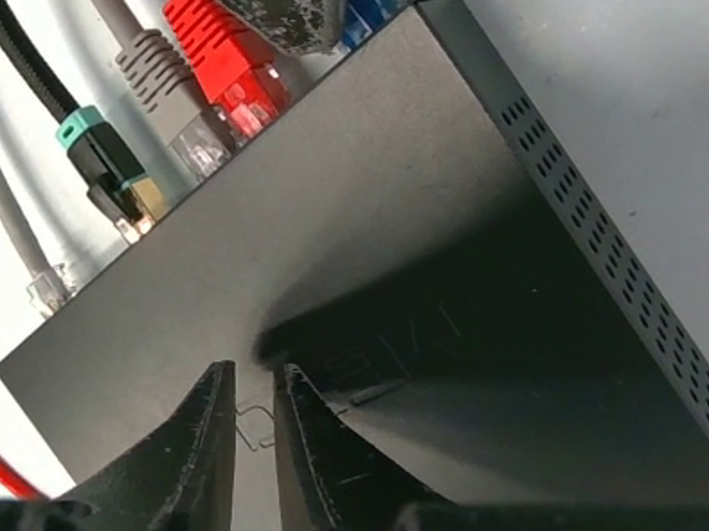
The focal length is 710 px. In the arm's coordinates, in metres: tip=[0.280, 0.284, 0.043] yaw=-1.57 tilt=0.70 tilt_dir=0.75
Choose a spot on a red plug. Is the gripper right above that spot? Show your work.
Red plug: pixel (229, 58)
Spot straight below the gripper: (265, 366)
Offset right in the picture ≈ -0.011 m
Offset up in the picture ≈ 0.063 m
Picture right, in the arm's axes = (cos(yaw), sin(yaw)) = (cos(-1.57), sin(-1.57)) = (0.001, -1.000)
Picture up, in the arm's axes = (-sin(yaw), cos(yaw)) = (1.000, 0.001)
Move = offset right × picture right + offset up × picture up = -0.011 × (0.001, -1.000) + 0.063 × (1.000, 0.001) = (0.063, 0.011) m
New position = tip + move = (0.280, 0.284) + (0.063, 0.011) = (0.343, 0.295) m
Length of the move = √(0.063² + 0.011²) = 0.064 m
Lined up (within 0.02 m)? 0.064 ≥ 0.02, so no
